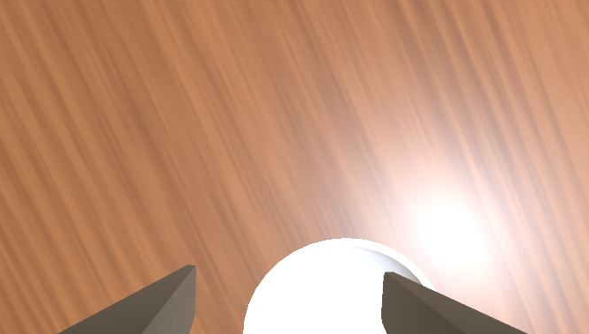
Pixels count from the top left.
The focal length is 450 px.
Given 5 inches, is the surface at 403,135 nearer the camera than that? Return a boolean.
false
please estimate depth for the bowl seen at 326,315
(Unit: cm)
It's 19.8 centimetres away.
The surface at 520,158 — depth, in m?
Estimated at 0.200 metres.
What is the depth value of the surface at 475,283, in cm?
That's 20.5 centimetres.
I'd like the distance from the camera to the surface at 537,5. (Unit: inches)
Its depth is about 7.6 inches.
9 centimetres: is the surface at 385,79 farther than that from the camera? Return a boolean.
true
